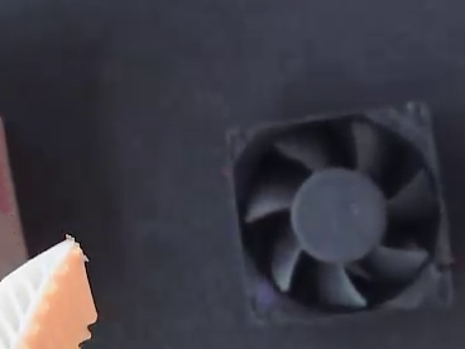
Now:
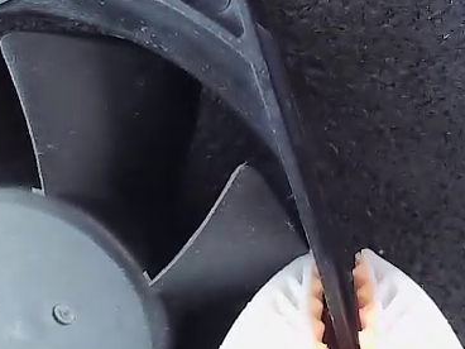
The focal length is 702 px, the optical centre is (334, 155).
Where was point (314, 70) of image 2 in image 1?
[451, 172]
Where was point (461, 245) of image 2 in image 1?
out of view
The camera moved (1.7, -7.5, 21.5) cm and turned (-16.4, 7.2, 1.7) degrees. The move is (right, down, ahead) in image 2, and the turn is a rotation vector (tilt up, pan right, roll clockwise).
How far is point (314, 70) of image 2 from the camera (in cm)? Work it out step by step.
In image 1: (451, 172)
Lens distortion: small
Without the rotation = (451, 172) rotated by (16.4, -7.2, -1.7) degrees = (361, -35)
Disparity in y = -35 - 70 = -105 px
Pixels from centre = -35 - 155 = -190 px
Depth = (focal length × move down - pixels from centre × move ahead) / disparity = (702 × (-7.5) - (-190) × 21.5) / (-105) = (-5265 - (-4085)) / (-105) = -1180 / (-105) = 11.2 cm
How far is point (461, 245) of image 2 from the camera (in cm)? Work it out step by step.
In image 1: out of view, so can't triangulate
Depth ≈ 12.5 cm
